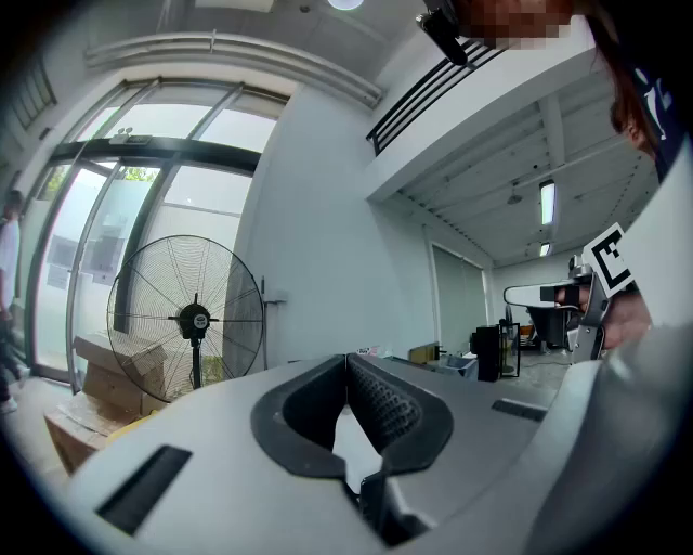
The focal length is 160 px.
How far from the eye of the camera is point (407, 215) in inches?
86.38

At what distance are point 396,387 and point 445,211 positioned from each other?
121.98 inches

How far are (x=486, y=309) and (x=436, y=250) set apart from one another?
3.046 meters

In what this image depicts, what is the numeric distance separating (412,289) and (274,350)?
5.431 ft

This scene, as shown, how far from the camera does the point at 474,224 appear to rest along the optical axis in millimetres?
2624

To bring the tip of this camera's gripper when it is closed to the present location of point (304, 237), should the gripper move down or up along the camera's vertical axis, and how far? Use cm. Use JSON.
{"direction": "up", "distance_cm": 35.8}

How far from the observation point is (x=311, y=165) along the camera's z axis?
1.505 meters

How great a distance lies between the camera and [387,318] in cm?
164.7

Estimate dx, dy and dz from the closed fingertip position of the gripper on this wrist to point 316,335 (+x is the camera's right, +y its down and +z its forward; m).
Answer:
(-0.218, 0.428, 1.122)

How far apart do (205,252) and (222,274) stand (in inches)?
8.98

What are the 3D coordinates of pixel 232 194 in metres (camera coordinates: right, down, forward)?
(-1.098, -0.788, 1.344)

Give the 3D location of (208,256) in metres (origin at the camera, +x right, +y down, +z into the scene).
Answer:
(-1.026, -0.136, 1.036)

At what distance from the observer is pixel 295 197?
1353 millimetres

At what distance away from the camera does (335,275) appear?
4.660 ft

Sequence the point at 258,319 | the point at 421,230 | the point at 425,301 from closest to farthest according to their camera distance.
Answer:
1. the point at 258,319
2. the point at 425,301
3. the point at 421,230

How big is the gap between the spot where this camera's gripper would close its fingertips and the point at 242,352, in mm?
1177

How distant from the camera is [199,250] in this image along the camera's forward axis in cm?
100.6

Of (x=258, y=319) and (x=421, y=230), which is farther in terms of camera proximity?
(x=421, y=230)

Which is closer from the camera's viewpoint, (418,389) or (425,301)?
(418,389)

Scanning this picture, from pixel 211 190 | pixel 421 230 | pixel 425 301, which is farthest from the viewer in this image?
pixel 421 230

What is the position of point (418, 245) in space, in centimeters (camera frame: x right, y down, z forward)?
(108.3, -41.7, 222.9)

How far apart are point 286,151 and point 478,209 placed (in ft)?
9.668

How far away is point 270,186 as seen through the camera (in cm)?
124.8

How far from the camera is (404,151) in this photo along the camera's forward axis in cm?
133.6

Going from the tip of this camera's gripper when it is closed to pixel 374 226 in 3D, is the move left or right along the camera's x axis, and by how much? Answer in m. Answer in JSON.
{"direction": "right", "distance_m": 0.339}

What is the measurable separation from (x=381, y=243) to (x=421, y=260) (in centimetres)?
79.3

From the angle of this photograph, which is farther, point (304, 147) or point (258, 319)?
point (304, 147)
